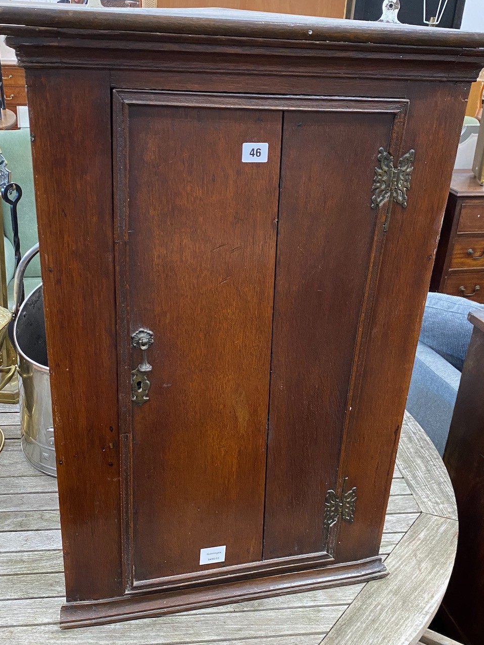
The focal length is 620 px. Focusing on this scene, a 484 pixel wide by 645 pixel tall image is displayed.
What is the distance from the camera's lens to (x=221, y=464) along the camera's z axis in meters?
1.00

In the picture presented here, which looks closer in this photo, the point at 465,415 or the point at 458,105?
the point at 458,105

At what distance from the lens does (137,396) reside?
2.95ft

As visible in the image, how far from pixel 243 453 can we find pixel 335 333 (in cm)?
24

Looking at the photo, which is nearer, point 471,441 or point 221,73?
point 221,73

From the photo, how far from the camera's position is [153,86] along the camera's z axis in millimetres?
735

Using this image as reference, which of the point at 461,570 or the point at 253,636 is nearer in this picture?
the point at 253,636

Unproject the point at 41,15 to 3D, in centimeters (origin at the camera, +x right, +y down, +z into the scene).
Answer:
(-21, -32, 65)

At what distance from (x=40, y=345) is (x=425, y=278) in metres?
0.87

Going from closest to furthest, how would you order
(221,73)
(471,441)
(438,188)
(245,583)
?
(221,73) < (438,188) < (245,583) < (471,441)

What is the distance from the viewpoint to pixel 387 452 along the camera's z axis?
1.07 metres

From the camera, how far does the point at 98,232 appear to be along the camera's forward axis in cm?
79

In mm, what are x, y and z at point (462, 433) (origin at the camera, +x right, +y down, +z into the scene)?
(564, 284, 1578)

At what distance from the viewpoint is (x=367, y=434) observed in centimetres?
104

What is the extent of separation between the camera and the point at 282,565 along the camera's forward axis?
1.10 m

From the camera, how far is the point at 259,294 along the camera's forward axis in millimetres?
891

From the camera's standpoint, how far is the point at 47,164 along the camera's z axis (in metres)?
0.74

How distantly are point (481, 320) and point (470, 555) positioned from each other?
0.59 meters

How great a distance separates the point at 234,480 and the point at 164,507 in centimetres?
12

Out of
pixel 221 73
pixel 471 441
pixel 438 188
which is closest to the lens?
pixel 221 73

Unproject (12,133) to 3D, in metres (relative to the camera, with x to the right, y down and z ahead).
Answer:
(-1.14, -0.94, 3.12)

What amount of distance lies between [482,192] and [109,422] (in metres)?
2.97

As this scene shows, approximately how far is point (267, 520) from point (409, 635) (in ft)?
0.99
